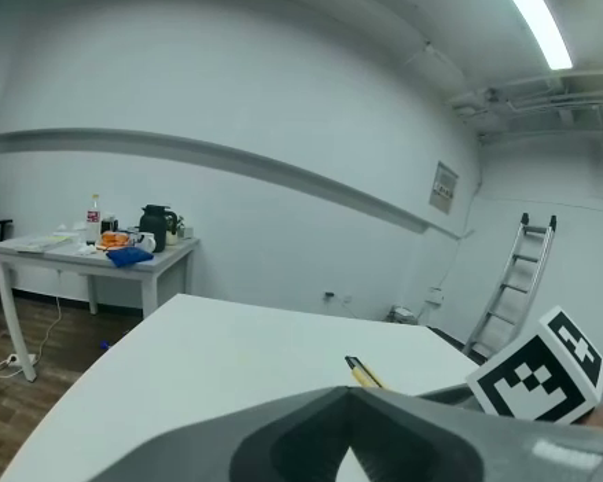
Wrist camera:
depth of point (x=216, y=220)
5.8 feet.
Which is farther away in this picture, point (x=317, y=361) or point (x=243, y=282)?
Point (x=243, y=282).
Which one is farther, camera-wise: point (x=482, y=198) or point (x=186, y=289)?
Point (x=482, y=198).
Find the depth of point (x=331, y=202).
6.5 feet.
